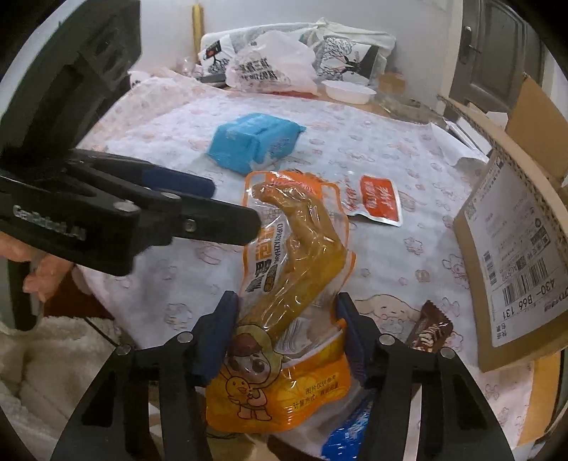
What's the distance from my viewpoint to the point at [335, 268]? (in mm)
approximately 113 millimetres

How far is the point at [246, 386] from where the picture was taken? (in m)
approximately 0.076 metres

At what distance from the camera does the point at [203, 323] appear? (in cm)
approximately 8.3 centimetres

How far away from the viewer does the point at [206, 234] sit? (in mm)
approximately 88 millimetres

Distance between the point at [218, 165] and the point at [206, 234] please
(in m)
approximately 0.171 metres

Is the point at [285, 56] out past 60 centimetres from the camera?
no

